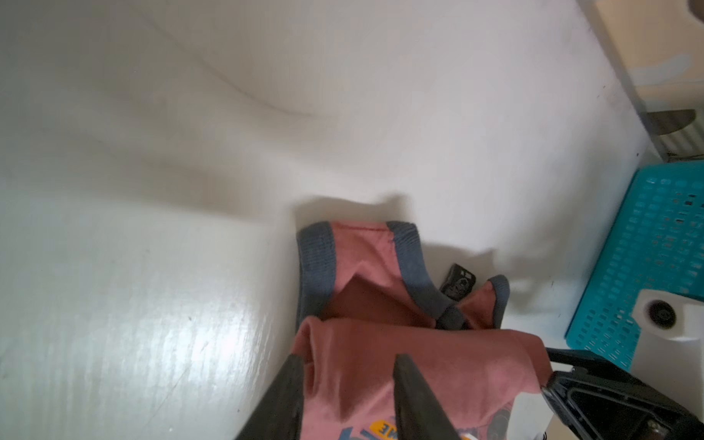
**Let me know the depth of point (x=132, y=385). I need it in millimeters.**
118

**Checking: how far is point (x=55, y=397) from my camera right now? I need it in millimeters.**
105

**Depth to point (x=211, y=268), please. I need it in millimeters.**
121

